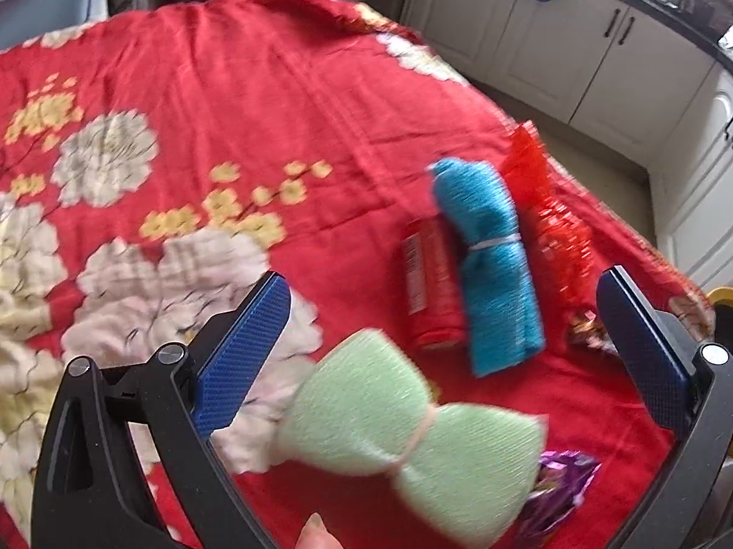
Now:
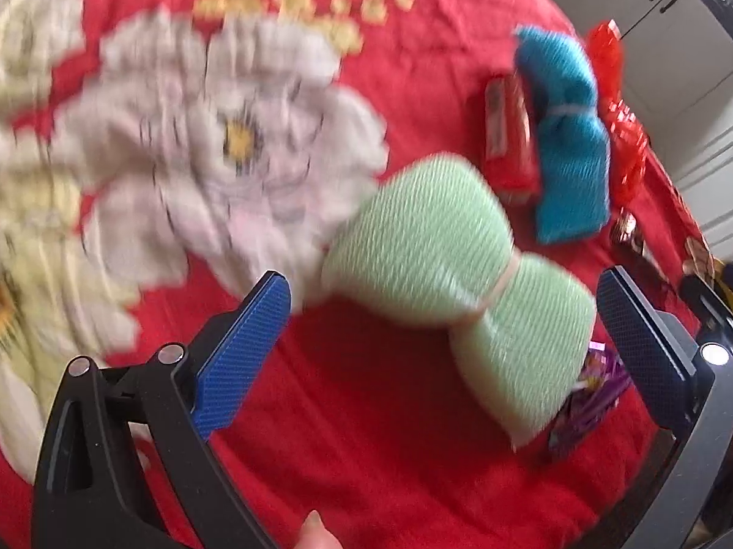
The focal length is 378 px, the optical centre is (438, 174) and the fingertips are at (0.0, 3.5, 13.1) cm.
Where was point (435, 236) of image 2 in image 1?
[351, 409]
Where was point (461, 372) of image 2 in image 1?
[405, 506]
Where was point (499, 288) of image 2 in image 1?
[416, 440]
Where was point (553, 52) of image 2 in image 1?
[460, 190]
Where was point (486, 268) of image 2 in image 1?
[400, 426]
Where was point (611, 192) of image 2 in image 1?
[545, 309]
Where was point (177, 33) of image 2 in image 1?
[132, 260]
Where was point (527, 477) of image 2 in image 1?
out of view
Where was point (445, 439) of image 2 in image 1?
out of view
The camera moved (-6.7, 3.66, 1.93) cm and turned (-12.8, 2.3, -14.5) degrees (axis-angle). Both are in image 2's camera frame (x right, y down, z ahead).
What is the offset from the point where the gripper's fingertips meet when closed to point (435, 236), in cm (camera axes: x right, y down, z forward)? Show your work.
In image 1: (351, 409)
Lens distortion: too large to triangulate
Depth by eye ~ 14.3 cm
Right of the camera = (x - centre x) * depth / focal length = (435 - 438) * 14.3 / 378 = -0.1 cm
Down from the camera = (y - centre y) * depth / focal length = (236 - 174) * 14.3 / 378 = 2.3 cm
Offset = (right, down, depth) - fingertips = (-0.1, 2.3, 14.3) - (0.0, 3.5, 13.1) = (-0.1, -1.2, 1.2) cm
Between the fingers? maybe
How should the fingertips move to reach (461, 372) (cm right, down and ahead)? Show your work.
In image 1: (405, 506)
Lens distortion: too large to triangulate
Depth by eye ~ 14.1 cm
Right of the camera ~ 0.9 cm
Down from the camera ~ 8.2 cm
Offset = (right, down, depth) - fingertips = (0.9, 8.2, 14.1) - (0.0, 3.5, 13.1) = (0.9, 4.7, 1.0) cm
Between the fingers? no
